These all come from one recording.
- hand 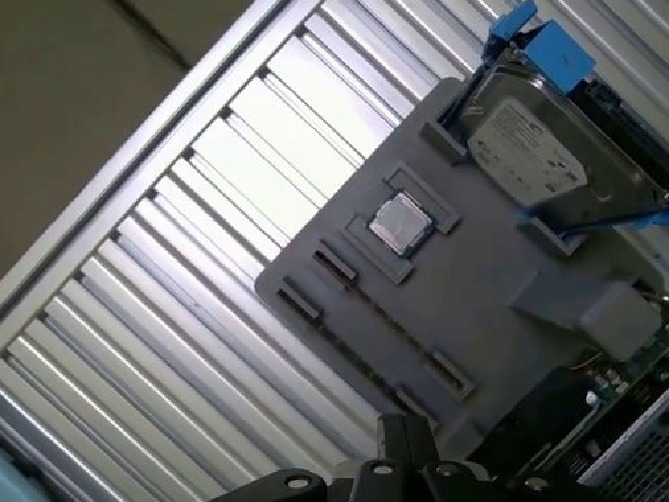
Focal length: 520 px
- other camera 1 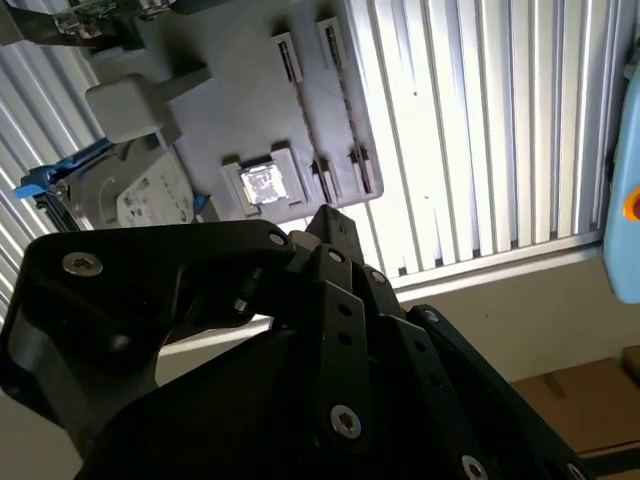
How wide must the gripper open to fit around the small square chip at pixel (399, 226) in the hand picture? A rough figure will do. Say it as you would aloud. Three centimetres
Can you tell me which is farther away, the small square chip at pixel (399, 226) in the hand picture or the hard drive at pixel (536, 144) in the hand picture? The small square chip
